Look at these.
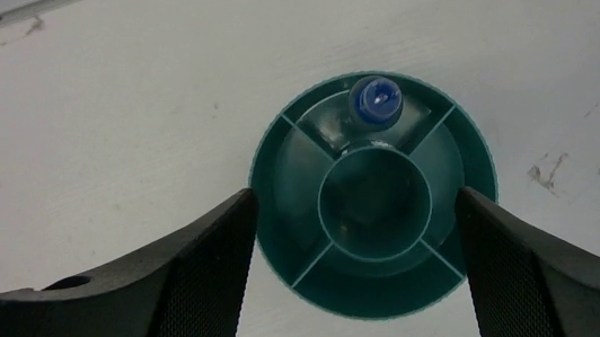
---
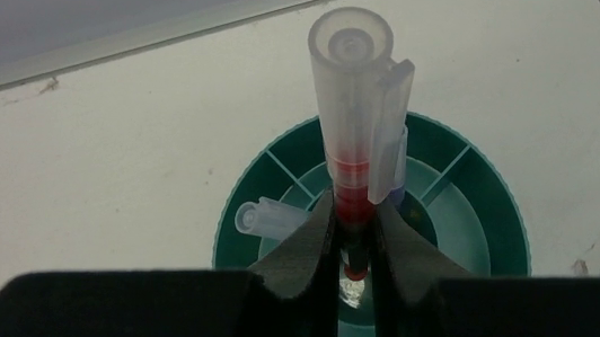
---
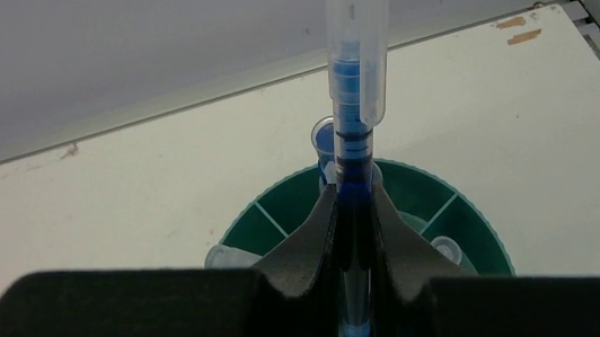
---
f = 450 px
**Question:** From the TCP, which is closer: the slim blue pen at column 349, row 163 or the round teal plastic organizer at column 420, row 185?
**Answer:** The slim blue pen is the nearer one.

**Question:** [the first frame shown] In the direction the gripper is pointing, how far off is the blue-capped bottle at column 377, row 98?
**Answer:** The blue-capped bottle at column 377, row 98: 73 mm.

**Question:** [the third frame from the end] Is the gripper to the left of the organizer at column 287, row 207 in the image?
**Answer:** No

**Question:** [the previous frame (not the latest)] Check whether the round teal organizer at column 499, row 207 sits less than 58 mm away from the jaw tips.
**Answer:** No

